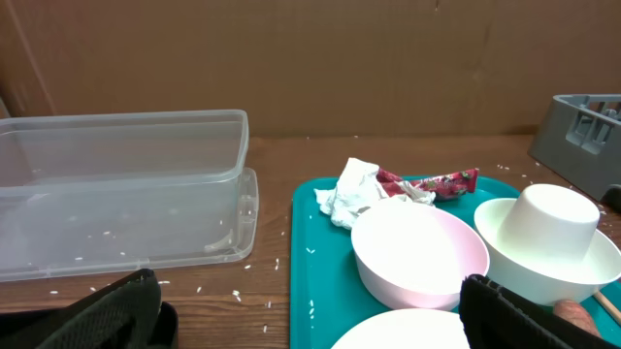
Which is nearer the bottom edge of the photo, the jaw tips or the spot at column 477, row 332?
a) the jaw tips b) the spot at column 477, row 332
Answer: b
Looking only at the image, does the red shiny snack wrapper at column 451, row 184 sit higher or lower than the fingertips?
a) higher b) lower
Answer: a
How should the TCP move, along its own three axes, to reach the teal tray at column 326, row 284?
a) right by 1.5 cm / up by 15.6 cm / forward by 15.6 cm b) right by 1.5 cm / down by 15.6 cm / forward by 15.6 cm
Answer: b
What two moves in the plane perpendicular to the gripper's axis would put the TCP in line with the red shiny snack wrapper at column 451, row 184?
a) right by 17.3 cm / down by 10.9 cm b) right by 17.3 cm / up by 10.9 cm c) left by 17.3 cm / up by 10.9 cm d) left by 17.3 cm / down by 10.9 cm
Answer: a
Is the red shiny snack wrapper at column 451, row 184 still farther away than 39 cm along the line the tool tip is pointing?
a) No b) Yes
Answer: a
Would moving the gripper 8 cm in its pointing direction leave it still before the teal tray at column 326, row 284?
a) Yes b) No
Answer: a
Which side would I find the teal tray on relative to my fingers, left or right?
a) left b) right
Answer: b
